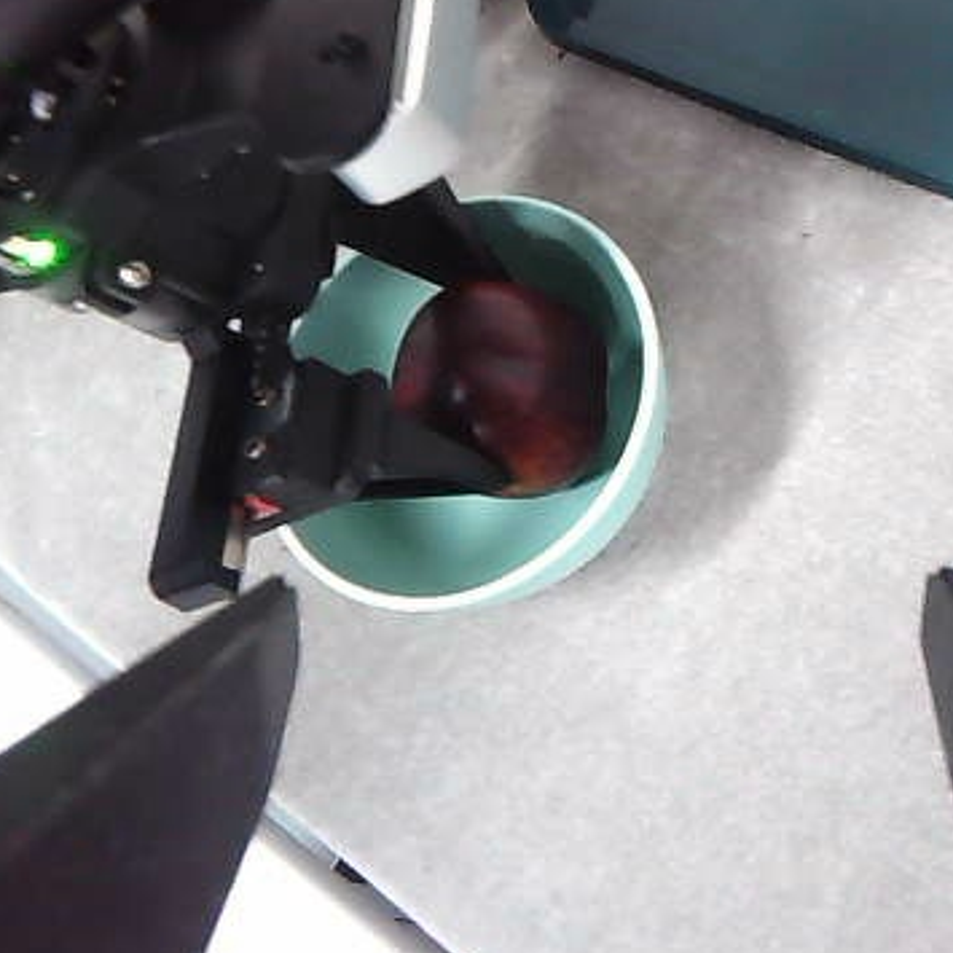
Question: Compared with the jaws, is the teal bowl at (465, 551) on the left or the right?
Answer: left

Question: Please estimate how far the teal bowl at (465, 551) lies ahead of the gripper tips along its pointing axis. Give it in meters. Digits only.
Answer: 0.188

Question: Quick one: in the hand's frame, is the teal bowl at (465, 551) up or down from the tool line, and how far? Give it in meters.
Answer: down: 0.111

